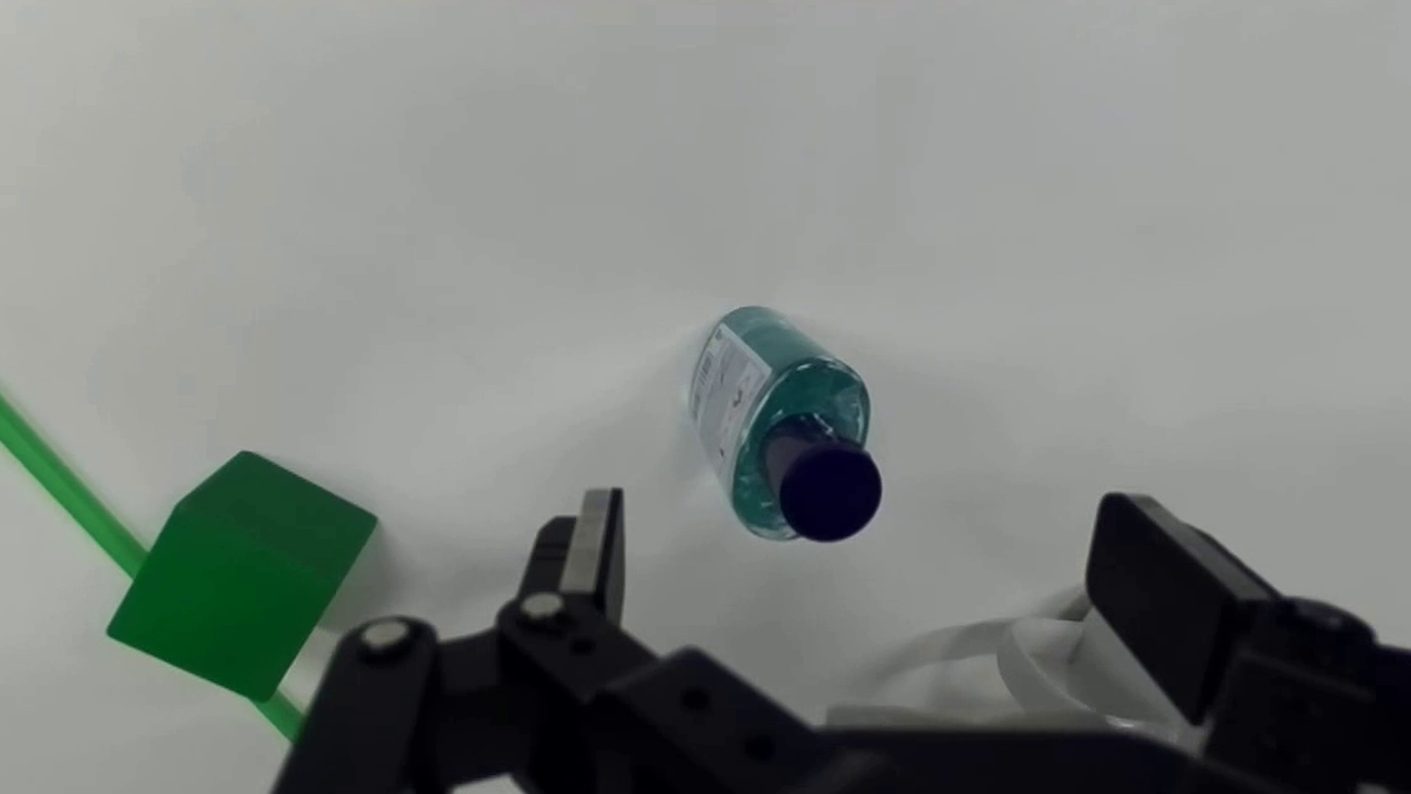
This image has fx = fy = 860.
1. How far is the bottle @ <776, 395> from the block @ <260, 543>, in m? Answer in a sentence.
Between the bottle @ <776, 395> and the block @ <260, 543>, the distance is 0.157 metres.
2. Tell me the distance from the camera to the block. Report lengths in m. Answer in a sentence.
Relative to the camera, the block sits at a depth of 0.249 metres.
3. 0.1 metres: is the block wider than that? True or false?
False.
